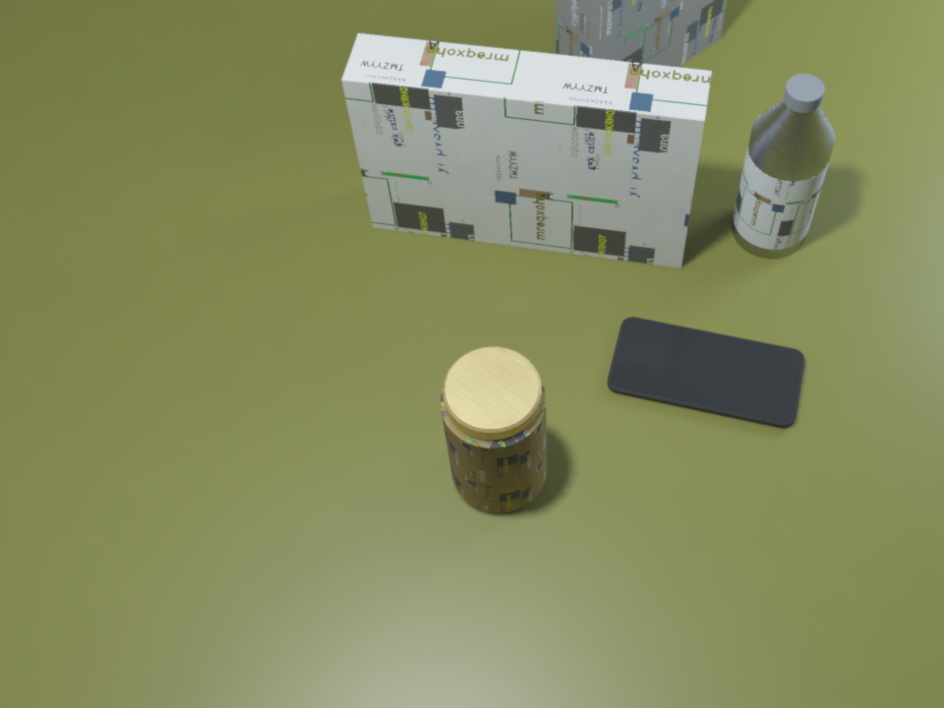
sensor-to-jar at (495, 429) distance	850 millimetres
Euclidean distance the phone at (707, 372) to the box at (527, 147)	246 millimetres
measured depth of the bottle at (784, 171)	982 millimetres
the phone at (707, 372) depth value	1018 millimetres
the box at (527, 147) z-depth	985 millimetres
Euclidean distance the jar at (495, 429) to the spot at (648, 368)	224 millimetres
